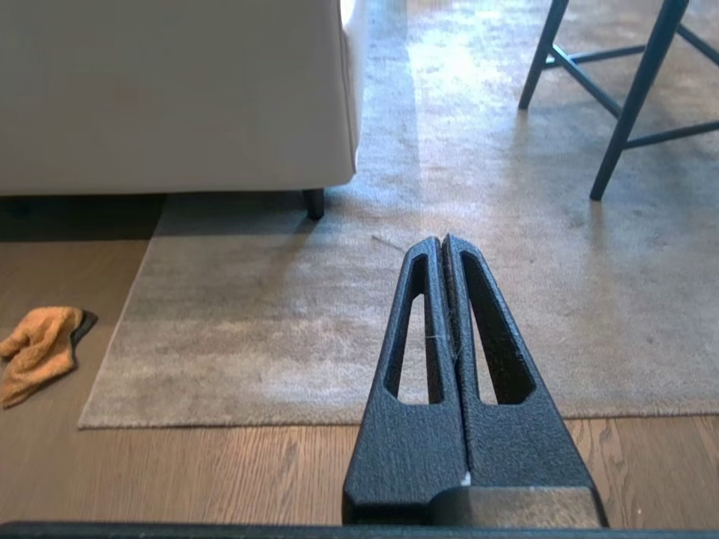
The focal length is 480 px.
nearer to lens (the surface at x=710, y=392 / the surface at x=357, y=206)	surface at x=710, y=392
nearer to lens (the surface at x=375, y=141 / the surface at x=222, y=308)	surface at x=222, y=308
nearer to lens (the surface at x=315, y=442 / the surface at x=477, y=184)	surface at x=315, y=442
camera depth of the surface at x=2, y=222 (cm)	111.5
direct distance the surface at x=2, y=222–the surface at x=375, y=141 (cm)	83.9
the surface at x=710, y=392 ↔ the surface at x=222, y=308 distance (cm)	85.8
